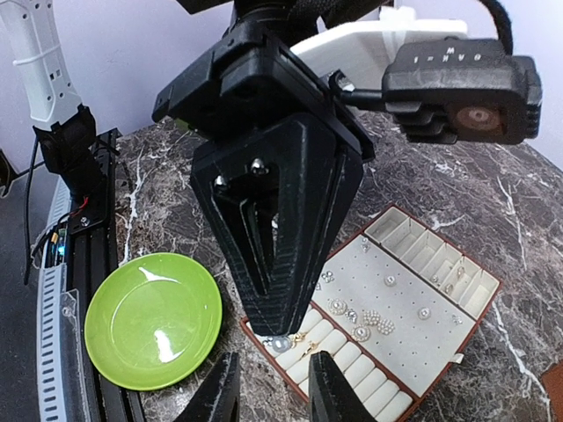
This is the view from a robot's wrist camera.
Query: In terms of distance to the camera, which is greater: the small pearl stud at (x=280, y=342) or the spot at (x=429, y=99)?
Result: The small pearl stud at (x=280, y=342), it's more distant.
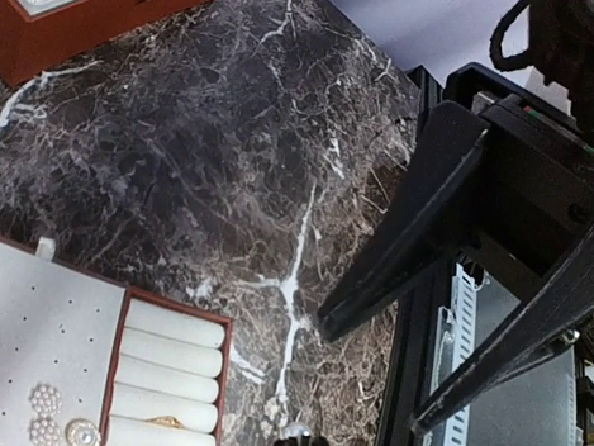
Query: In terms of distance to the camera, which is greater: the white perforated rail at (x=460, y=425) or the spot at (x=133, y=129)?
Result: The white perforated rail at (x=460, y=425), it's more distant.
